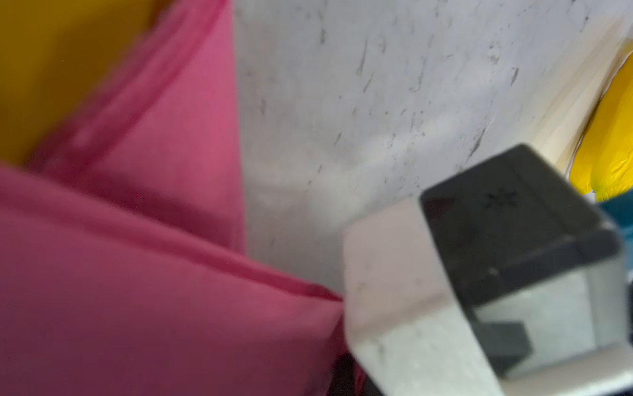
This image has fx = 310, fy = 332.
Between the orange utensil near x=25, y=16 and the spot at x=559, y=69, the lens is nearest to the orange utensil near x=25, y=16.
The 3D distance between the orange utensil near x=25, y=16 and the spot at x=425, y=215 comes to 2.6 inches.
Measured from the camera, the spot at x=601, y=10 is 7.9 inches away.
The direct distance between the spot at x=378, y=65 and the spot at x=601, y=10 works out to 9.3 inches.
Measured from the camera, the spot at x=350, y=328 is 2.1 inches away.
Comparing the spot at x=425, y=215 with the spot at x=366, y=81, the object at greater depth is the spot at x=366, y=81.
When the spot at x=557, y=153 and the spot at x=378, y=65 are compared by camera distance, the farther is the spot at x=557, y=153.
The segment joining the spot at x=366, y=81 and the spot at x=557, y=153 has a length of 12.8 inches.
